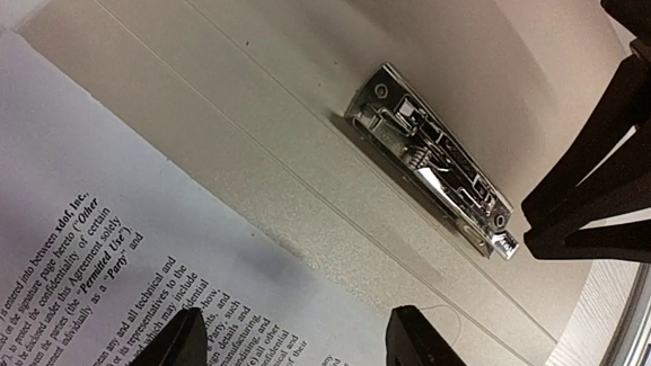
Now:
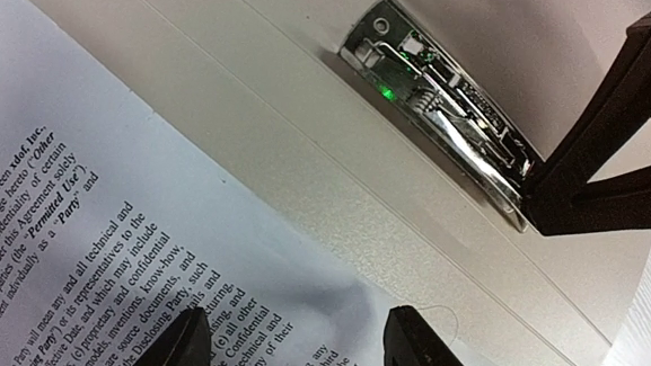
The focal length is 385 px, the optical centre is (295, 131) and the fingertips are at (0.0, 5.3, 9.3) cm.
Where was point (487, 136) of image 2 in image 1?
[464, 184]
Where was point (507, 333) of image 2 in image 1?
[468, 337]
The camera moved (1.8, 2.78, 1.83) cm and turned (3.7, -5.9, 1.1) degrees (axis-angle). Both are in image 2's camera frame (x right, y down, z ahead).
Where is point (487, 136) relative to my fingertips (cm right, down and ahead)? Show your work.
Match in image 1: (464, 184)
Lens distortion: large, but it has little effect on this depth
With the camera's turn undone = (464, 184) rotated by (-3.7, 5.9, -1.1) degrees = (517, 209)
Disparity in y = 209 − 136 = 73 px
Pixels from centre = 209 − 131 = 78 px
Depth = (focal length × move down − pixels from centre × move ahead) / disparity = (385 × 2.78 − 78 × 1.83) / 73 = (1070.3 − 142.74) / 73 = 927.56 / 73 = 12.7 cm
Right of the camera ≈ 6.9 cm
Down from the camera ≈ 0.2 cm
From the fingertips = (right, down, depth) − fingertips = (6.9, 0.2, 12.7) − (0.0, 5.3, 9.3) = (6.9, -5.1, 3.4) cm
Between the fingers? no
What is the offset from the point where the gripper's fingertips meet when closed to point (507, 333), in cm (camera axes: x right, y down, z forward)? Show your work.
Match in image 1: (468, 337)
Lens distortion: too large to triangulate
Depth ≈ 11.6 cm
Right of the camera ≈ 8.0 cm
Down from the camera ≈ 7.6 cm
From the fingertips = (right, down, depth) − fingertips = (8.0, 7.6, 11.6) − (0.0, 5.3, 9.3) = (8.0, 2.3, 2.3) cm
Between the fingers? no
